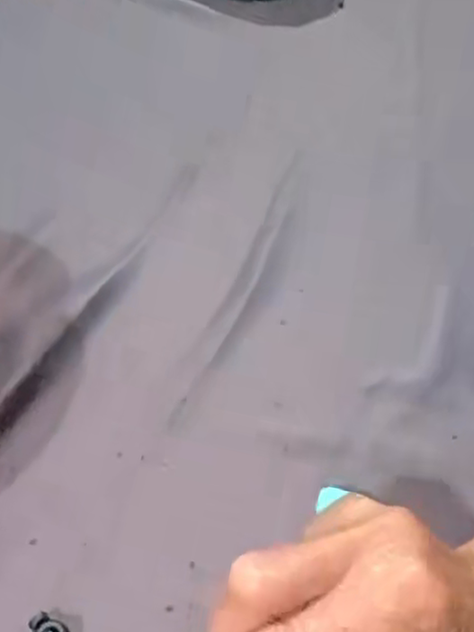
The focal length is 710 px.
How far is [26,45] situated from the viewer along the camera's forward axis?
1018 millimetres

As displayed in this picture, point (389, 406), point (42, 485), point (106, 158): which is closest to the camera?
point (42, 485)

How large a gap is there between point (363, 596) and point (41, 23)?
3.139ft

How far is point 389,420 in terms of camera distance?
0.385m

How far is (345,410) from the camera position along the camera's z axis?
387mm

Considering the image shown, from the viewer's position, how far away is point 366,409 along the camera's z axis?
15.27 inches

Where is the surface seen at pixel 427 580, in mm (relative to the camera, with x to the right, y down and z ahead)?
(55, 77, 203)

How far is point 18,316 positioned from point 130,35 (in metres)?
0.486

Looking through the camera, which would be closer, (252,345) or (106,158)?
(252,345)

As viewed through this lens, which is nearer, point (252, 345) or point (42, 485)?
point (42, 485)

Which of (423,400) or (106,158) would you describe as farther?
(106,158)

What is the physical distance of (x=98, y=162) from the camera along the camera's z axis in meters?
1.189

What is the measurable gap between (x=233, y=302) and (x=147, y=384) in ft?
0.242

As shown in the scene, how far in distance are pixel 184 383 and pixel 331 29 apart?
0.516 metres

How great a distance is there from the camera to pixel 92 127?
3.714ft

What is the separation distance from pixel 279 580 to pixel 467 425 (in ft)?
0.690

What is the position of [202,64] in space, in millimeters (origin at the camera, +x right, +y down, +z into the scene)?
(-39, -287, 828)

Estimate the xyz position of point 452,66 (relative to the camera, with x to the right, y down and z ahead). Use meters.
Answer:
(0.240, -0.276, 0.805)

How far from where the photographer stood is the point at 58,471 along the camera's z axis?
351 millimetres

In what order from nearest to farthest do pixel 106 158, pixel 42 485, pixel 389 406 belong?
pixel 42 485, pixel 389 406, pixel 106 158

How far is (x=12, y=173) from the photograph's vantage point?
123.1cm

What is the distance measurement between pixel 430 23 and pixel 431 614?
2.266 ft

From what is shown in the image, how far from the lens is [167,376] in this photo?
15.02 inches
